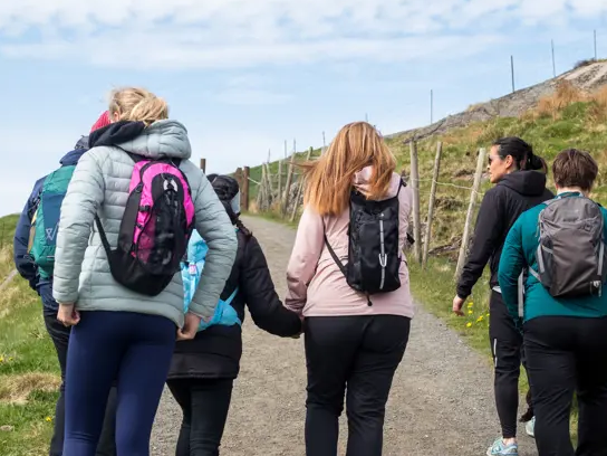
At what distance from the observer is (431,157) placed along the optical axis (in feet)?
94.7

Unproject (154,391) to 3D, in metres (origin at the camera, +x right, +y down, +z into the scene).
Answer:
(-0.61, 0.67, 4.24)

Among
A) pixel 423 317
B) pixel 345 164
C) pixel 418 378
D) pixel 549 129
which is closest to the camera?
pixel 345 164

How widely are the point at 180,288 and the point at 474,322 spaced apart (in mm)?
8207

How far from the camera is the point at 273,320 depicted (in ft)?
16.9

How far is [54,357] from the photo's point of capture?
11.4 meters

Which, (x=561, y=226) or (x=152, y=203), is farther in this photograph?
(x=561, y=226)

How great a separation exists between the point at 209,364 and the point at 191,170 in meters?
1.06

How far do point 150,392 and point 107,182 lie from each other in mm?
875

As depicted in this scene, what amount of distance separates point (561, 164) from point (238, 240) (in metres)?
1.90

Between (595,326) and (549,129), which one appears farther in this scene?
(549,129)

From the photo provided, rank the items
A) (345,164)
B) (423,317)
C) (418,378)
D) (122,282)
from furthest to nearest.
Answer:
(423,317) > (418,378) > (345,164) > (122,282)

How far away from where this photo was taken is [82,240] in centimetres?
407

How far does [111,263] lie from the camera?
4.12m

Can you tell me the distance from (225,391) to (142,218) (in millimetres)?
1309

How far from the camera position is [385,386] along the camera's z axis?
5.26 metres

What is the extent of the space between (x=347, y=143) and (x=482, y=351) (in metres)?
6.03

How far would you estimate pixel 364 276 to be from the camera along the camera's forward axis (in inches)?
199

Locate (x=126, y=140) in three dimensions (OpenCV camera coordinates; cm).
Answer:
(-73, -36, 428)

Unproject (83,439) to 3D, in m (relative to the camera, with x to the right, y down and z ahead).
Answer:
(-0.90, 0.86, 4.22)

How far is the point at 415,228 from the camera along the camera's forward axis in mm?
17681

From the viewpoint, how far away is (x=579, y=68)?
44.8 metres

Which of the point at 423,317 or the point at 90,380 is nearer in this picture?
the point at 90,380
